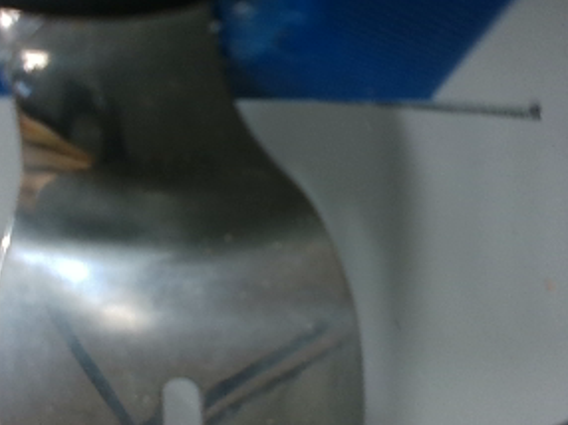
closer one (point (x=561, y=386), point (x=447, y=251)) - point (x=447, y=251)
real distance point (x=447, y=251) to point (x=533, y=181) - 2.3 cm
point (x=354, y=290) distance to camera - 13.5 cm
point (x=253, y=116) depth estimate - 11.6 cm
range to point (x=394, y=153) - 12.1 cm
